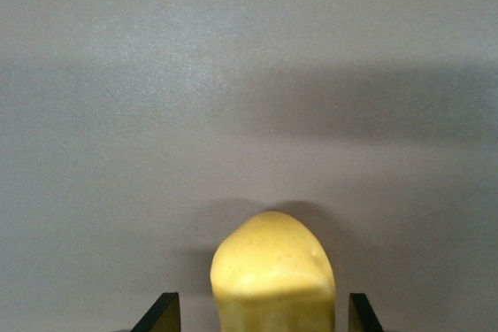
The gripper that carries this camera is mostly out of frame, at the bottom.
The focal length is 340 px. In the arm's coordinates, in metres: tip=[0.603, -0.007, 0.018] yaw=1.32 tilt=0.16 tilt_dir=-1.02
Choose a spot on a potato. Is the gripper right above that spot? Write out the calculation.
Potato: at (274, 307)
Spot straight below the gripper: (264, 320)
Error right in the picture: about 0.011 m
Error up in the picture: about 0.027 m
Picture right, in the arm's axes = (cos(yaw), sin(yaw)) = (cos(1.32), sin(1.32)) = (0.248, 0.969)
Picture up, in the arm's axes = (-sin(yaw), cos(yaw)) = (-0.969, 0.248)
Move = error right * picture right + error up * picture up = 0.011 * (0.248, 0.969) + 0.027 * (-0.969, 0.248) = (-0.023, 0.017) m
Goal = tip + move = (0.603, -0.007) + (-0.023, 0.017) = (0.580, 0.010) m
Distance to move = sqrt((-0.023)^2 + 0.017^2) = 0.029 m
Lined up (within 0.02 m)? 0.029 >= 0.02, so no
